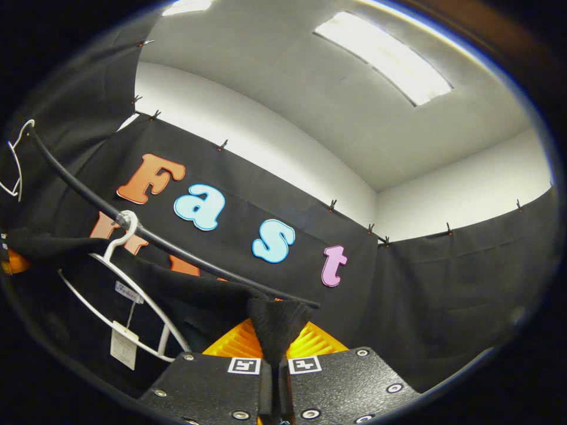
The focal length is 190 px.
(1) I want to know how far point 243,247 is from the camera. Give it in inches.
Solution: 34 inches or so.
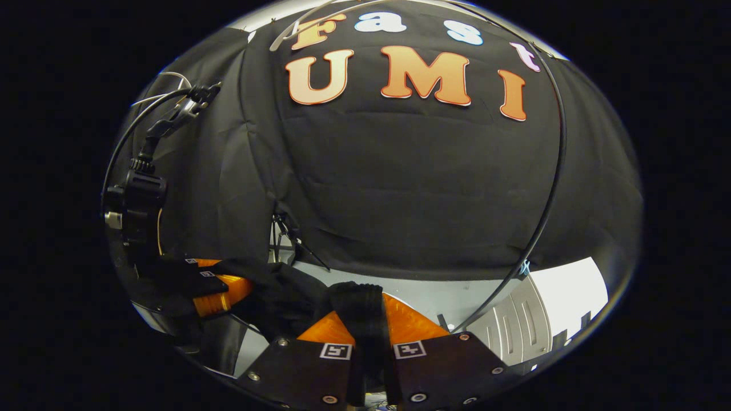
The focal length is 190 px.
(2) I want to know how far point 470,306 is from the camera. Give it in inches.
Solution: 39 inches or so.
